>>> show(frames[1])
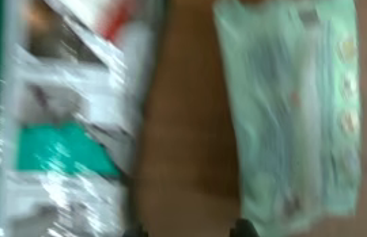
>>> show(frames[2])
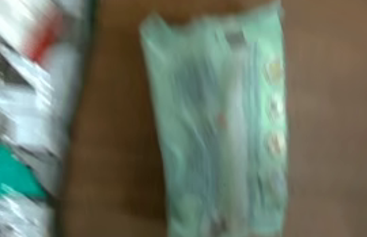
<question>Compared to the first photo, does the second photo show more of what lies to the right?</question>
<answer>yes</answer>
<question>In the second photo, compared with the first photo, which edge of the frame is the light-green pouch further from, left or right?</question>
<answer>right</answer>
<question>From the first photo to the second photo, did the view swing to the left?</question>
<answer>no</answer>
